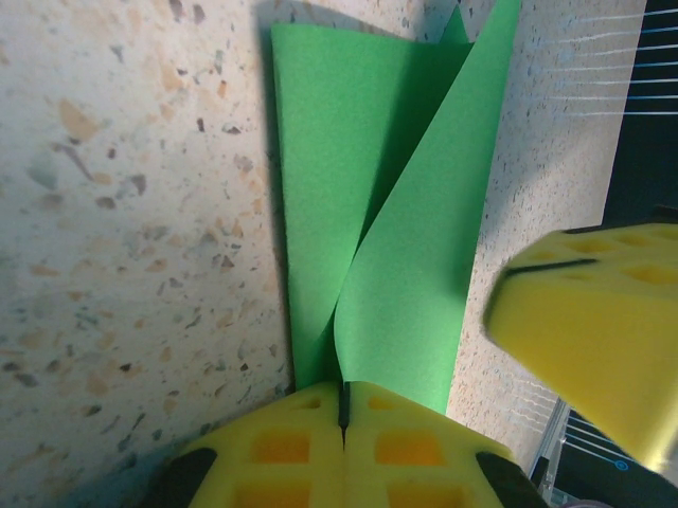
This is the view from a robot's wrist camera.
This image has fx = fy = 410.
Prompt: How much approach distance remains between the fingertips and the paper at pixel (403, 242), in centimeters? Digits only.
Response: 2.0

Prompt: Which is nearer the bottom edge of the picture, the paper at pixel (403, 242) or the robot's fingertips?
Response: the robot's fingertips

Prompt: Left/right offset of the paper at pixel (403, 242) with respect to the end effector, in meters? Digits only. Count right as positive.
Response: 0.013

